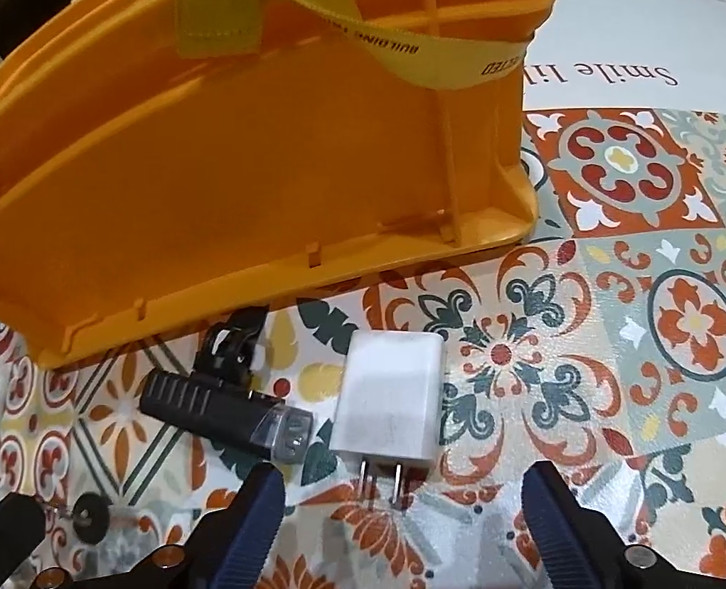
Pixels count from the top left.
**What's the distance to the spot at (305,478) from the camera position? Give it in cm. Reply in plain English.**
The distance from the camera to the spot at (305,478) is 16.1 cm.

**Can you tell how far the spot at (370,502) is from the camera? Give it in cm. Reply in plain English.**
Along the camera's viewing axis, the spot at (370,502) is 15.1 cm out.

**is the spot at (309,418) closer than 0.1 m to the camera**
No

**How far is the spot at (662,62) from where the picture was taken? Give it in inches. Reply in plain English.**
In camera coordinates, the spot at (662,62) has a depth of 9.8 in.

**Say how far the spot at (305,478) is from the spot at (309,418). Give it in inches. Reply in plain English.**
Taking depth into account, the spot at (305,478) and the spot at (309,418) are 1.0 in apart.

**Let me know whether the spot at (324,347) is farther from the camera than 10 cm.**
Yes

